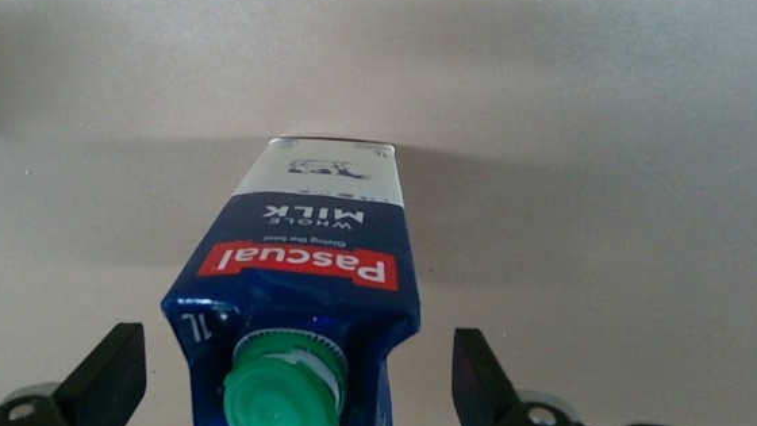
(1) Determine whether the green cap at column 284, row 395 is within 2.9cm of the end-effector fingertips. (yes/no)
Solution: no
